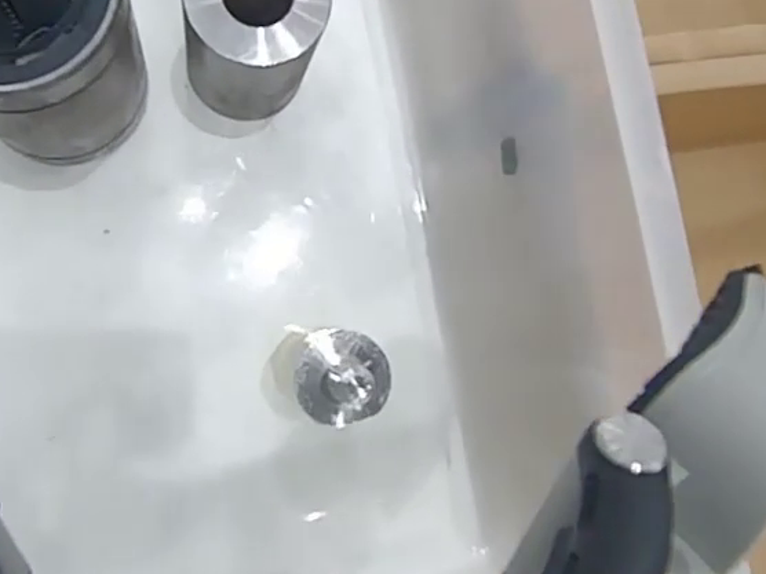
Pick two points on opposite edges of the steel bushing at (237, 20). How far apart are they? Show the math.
Physical size ≈ 3.6 cm
Edges: (185, 25), (330, 12)
Size in pixels = √((330 − 185)² + (25 − 12)²) = 146 px
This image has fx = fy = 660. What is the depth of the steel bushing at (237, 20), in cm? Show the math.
Distance = focal length × physical size / size in pixels = 660 × 3.6 / 146 = 16.3 cm
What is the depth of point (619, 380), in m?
0.139
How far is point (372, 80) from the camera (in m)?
0.221
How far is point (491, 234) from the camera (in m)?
0.186
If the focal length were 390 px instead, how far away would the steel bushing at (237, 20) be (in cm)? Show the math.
Distance = focal length × physical size / size in pixels = 390 × 3.6 / 146 = 9.6 cm
